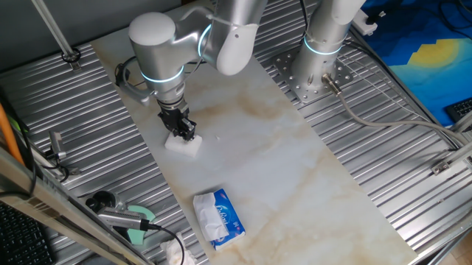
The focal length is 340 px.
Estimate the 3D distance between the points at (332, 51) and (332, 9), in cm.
18.1
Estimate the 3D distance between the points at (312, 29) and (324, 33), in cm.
4.5
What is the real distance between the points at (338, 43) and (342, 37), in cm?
2.2
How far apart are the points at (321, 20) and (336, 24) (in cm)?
4.6
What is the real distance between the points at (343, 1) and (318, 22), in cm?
12.3
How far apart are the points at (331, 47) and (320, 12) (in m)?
0.126
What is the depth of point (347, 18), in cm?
95.5
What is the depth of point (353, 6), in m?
0.917
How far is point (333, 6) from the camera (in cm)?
90.8
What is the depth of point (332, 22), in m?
0.964
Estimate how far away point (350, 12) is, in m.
0.937
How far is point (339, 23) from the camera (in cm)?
96.7
